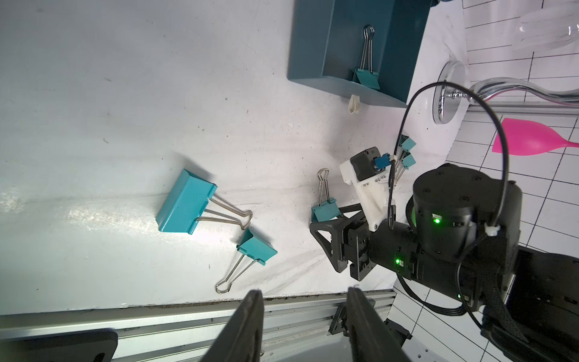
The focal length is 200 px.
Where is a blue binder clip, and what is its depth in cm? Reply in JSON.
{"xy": [254, 248], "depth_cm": 25.7}
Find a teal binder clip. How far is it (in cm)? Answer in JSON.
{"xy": [326, 210], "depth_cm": 32.8}
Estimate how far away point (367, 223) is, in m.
0.27
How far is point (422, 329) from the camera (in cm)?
69.5
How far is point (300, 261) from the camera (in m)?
0.35
